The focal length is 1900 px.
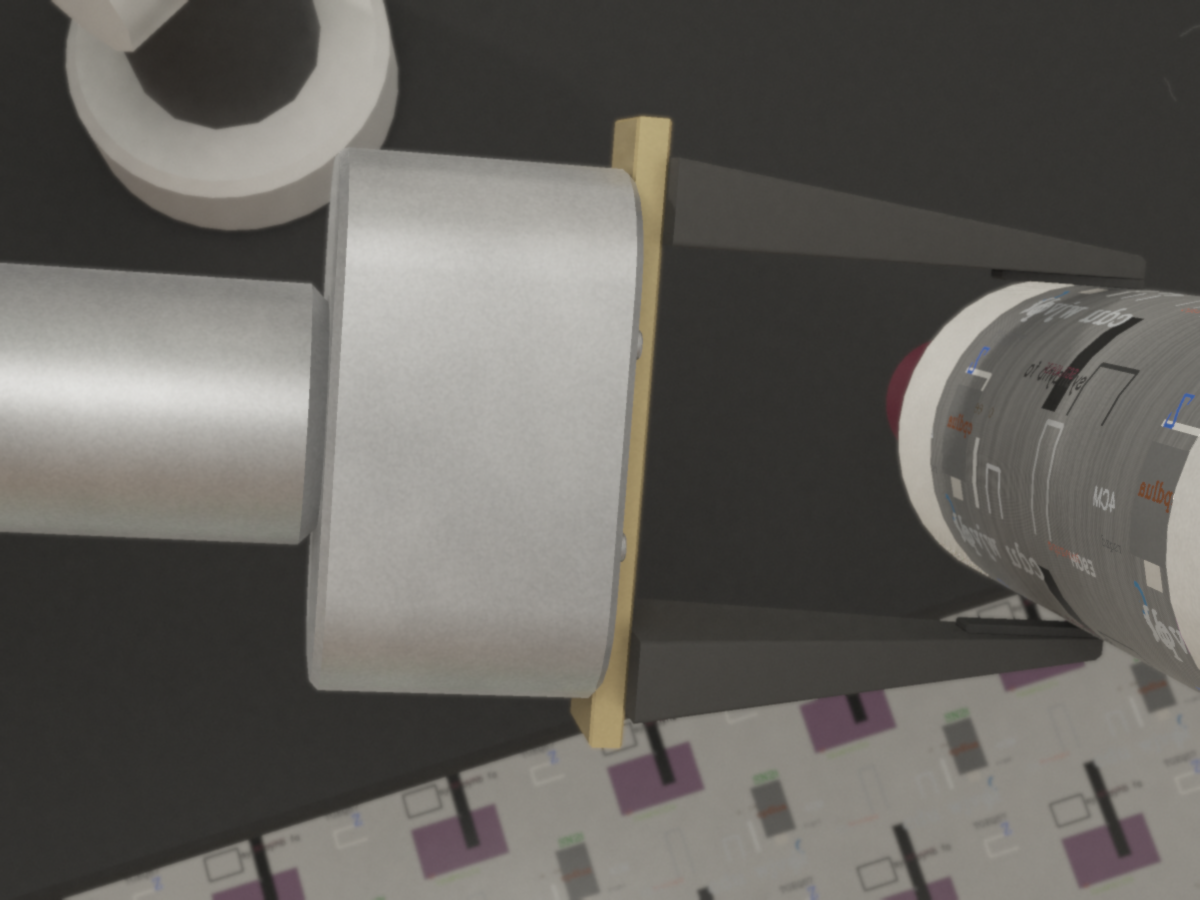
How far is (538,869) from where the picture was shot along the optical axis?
142.9 cm

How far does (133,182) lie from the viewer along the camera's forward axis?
2.015ft

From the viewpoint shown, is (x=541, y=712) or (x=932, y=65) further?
(x=932, y=65)

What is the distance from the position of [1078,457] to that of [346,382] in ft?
0.382

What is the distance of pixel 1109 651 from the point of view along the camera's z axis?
1.475 metres

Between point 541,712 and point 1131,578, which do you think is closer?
point 1131,578

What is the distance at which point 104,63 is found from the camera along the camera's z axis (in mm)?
609

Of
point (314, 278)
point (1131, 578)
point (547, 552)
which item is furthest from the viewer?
point (314, 278)

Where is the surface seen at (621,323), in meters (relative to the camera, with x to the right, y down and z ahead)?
(0.003, -0.020, 0.306)

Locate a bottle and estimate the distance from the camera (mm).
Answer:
[1067,457], 305 mm

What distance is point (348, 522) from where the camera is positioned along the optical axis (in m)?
0.303

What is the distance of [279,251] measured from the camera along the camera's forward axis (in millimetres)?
630

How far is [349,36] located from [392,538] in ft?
1.131

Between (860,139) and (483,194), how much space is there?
1.177ft

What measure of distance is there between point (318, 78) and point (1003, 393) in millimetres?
334

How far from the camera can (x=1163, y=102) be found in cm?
64.5

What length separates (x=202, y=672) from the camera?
59.2 cm

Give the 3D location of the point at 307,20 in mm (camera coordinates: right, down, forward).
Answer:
(-90, -133, 588)
